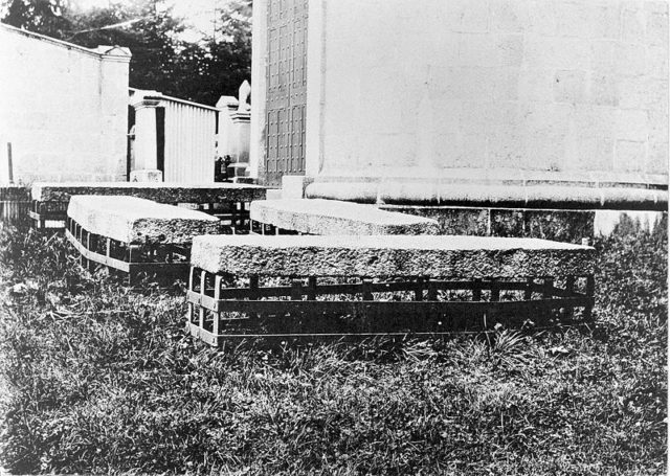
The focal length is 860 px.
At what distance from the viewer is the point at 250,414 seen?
4.20 m

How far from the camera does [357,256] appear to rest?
16.2ft

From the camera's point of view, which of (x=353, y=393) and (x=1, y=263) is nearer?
(x=353, y=393)

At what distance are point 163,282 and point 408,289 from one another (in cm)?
220

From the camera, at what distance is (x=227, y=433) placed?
4016mm

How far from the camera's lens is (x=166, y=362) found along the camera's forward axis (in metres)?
4.75

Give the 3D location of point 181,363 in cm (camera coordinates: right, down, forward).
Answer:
(-85, 69, 475)

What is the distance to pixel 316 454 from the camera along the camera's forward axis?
390cm

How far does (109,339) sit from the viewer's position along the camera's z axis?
503 cm

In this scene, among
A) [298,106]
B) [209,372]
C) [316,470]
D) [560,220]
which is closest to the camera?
[316,470]

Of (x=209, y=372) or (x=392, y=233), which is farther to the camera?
(x=392, y=233)

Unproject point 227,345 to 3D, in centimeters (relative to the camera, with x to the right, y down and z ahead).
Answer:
(-60, 61, 482)

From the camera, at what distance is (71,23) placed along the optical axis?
935 inches

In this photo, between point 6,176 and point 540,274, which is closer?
point 540,274

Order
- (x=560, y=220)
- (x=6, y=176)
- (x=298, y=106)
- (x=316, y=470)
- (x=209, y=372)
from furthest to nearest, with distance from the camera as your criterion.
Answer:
(x=6, y=176), (x=298, y=106), (x=560, y=220), (x=209, y=372), (x=316, y=470)

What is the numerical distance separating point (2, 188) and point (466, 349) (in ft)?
28.2

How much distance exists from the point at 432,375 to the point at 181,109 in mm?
16599

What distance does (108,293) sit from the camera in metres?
6.43

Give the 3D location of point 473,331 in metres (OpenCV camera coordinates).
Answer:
(0.85, 0.57, 5.24)

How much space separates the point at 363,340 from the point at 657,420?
1662 millimetres

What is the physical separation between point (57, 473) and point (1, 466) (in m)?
0.27

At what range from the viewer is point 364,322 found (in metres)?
5.05

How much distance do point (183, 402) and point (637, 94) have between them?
606 cm
